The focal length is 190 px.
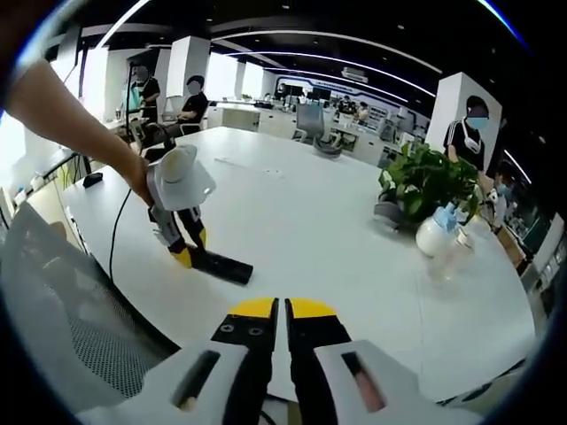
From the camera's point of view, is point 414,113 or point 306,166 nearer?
point 306,166

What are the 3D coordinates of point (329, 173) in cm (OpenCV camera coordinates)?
(20.0, -16.5, 76.1)

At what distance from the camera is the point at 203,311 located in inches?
9.33

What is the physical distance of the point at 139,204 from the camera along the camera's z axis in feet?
1.346

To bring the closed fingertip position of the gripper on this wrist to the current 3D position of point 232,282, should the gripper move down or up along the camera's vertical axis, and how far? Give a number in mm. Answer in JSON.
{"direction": "down", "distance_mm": 62}

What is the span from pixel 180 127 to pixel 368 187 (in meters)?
2.314

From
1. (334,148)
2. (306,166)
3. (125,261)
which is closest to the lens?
(125,261)

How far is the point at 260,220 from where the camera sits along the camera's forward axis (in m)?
0.443

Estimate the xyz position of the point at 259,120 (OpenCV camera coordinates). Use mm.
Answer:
(-360, -1461, 2695)

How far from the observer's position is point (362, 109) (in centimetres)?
408.1

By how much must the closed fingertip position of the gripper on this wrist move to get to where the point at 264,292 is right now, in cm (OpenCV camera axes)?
(-4.0, 7.6, 15.9)

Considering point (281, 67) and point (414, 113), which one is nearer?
point (414, 113)

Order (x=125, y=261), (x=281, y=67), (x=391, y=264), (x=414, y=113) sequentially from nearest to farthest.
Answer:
(x=125, y=261) → (x=391, y=264) → (x=414, y=113) → (x=281, y=67)

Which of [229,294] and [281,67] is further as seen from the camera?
[281,67]

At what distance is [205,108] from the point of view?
81.24 inches

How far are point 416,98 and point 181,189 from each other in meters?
6.270

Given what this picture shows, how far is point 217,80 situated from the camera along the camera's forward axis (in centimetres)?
393.9

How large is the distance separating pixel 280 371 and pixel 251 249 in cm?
23.5

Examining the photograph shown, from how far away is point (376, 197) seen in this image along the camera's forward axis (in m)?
0.653

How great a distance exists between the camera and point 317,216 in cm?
49.0

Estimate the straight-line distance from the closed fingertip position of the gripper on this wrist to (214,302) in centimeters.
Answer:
19.0

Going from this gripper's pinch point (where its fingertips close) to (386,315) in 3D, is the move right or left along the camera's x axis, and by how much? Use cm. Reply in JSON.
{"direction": "right", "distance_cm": 18.0}

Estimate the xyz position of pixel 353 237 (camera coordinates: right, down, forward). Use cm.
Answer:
(17.9, 6.2, 43.7)

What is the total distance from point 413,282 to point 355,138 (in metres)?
2.442

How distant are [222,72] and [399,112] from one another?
5.209 meters

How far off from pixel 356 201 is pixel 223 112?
3.104m

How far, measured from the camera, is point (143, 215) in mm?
378
